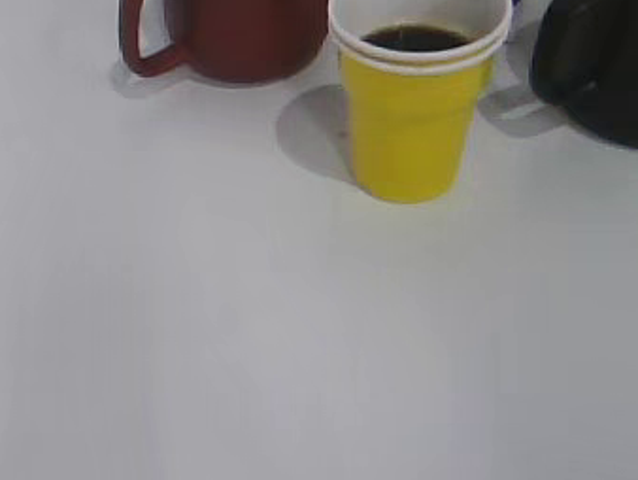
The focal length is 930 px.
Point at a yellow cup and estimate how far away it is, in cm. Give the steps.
Pixel: (414, 102)
Edge pixels: (340, 53), (475, 100)
Size in the image = sqrt((475 - 340)**2 + (100 - 53)**2) = 143 px
Actual size ~ 5.8 cm
Depth = focal length * actual size / size in the image = 930 * 5.8 / 143 = 37.7 cm
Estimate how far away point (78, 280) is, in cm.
40.6
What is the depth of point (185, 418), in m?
0.352
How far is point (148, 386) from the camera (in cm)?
36.4
